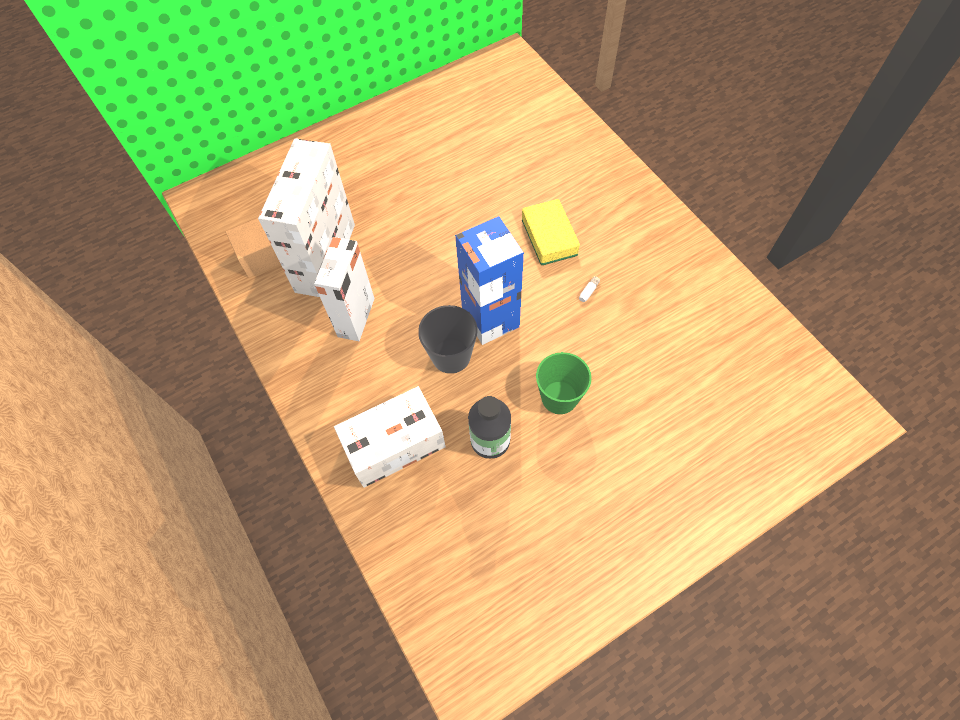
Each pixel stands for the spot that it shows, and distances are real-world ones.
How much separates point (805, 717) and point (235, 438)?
1644 millimetres

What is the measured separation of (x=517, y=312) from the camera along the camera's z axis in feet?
3.459

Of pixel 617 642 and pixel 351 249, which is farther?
pixel 617 642

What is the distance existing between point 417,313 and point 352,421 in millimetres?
240

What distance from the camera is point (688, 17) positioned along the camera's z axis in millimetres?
2728

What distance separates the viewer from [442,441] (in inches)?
38.83

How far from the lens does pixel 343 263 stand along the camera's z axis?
973mm

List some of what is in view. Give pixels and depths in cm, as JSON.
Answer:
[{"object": "plug", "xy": [589, 289], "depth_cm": 111.5}]

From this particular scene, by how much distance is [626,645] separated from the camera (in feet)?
5.551

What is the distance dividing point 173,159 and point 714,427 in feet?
3.360

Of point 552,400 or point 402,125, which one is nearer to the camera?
point 552,400

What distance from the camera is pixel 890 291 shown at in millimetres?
2132

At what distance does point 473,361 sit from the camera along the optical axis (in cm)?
107.6

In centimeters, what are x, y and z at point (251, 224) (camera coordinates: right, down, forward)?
(-38.4, -22.7, 114.0)

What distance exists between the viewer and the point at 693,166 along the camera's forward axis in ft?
7.807

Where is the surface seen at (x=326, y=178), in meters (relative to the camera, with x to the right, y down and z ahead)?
(-0.234, -0.277, 1.037)

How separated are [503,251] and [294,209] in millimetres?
309

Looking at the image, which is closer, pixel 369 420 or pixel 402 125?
pixel 369 420
